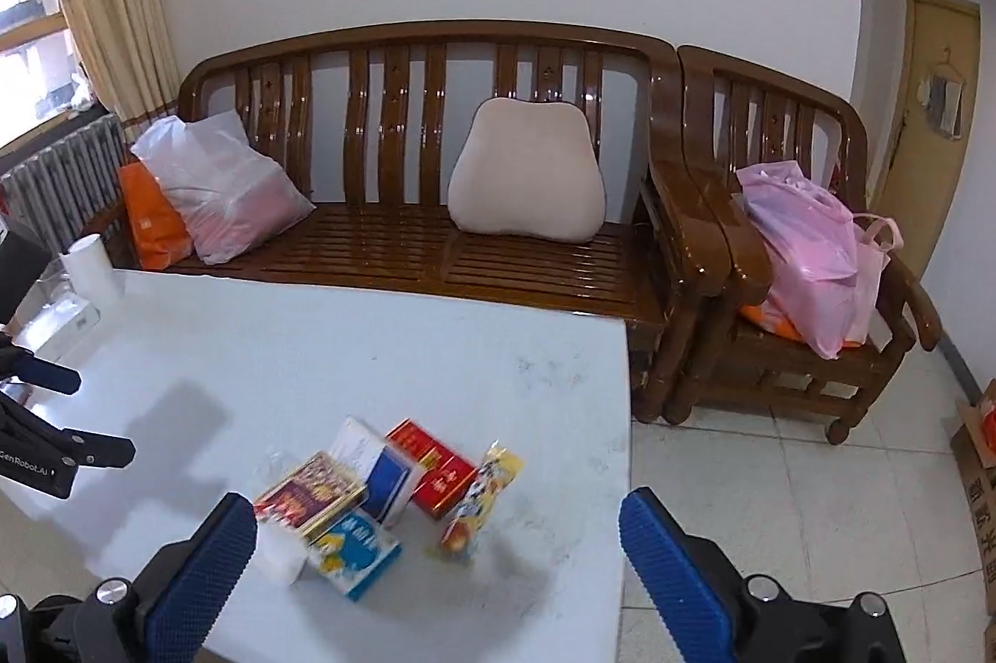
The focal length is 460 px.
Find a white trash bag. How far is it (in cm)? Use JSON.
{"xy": [234, 197], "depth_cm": 105.9}
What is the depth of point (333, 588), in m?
0.330
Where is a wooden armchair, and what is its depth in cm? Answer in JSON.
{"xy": [771, 118], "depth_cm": 93.5}
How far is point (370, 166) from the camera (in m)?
1.367
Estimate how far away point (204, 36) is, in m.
1.165
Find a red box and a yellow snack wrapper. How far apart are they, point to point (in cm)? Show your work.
Red box: at (447, 474), depth ≈ 38.1 cm
Yellow snack wrapper: at (500, 467), depth ≈ 36.7 cm
Difference across the image ≈ 4.4 cm
Depth difference = 38.1 - 36.7 = 1.4 cm
Distance = sqrt(difference across the image^2 + depth difference^2) = sqrt(4.4^2 + 1.4^2) = 4.6 cm
